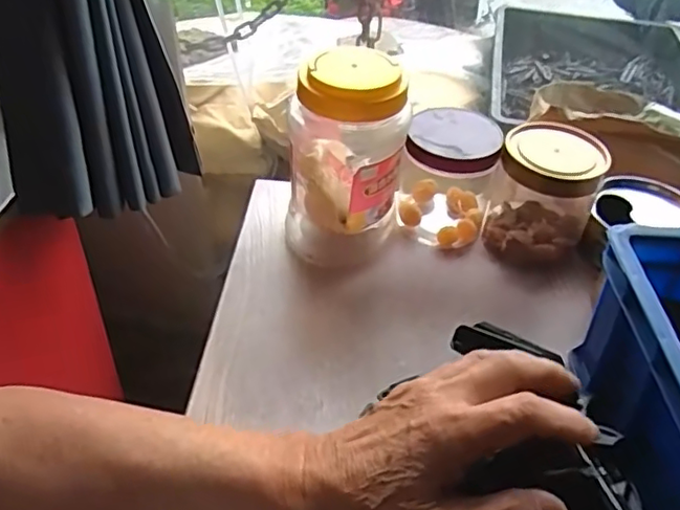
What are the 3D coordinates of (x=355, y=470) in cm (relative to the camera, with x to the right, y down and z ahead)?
(0.8, 11.1, 33.1)

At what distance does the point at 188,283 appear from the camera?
122.3 centimetres

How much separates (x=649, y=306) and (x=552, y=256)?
198 millimetres

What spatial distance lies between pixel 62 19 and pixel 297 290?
0.354 m

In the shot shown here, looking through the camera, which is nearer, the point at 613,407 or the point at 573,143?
the point at 613,407

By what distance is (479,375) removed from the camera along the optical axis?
352mm

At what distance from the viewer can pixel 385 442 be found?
1.099 feet

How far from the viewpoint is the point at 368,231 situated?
1.882 feet

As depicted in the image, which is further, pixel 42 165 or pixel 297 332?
pixel 42 165

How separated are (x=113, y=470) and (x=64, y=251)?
518mm

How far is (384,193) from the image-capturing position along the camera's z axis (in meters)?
0.530

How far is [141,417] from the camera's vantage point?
1.201 ft

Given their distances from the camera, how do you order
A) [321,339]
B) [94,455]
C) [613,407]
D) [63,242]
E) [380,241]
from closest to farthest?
[94,455], [613,407], [321,339], [380,241], [63,242]

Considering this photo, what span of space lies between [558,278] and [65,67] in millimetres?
529

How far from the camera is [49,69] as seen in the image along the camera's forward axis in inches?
25.17

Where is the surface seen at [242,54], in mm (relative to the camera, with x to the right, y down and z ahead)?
(-208, -427, 1328)

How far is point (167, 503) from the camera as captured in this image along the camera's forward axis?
344 mm

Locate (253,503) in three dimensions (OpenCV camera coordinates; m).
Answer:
(-0.046, 0.130, 0.339)

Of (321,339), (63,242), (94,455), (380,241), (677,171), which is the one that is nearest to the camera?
(94,455)

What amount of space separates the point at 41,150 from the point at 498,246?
19.51 inches

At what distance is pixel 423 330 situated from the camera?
0.526 meters

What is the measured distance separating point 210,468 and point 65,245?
1.767 feet

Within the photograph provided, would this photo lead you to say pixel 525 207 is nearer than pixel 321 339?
No
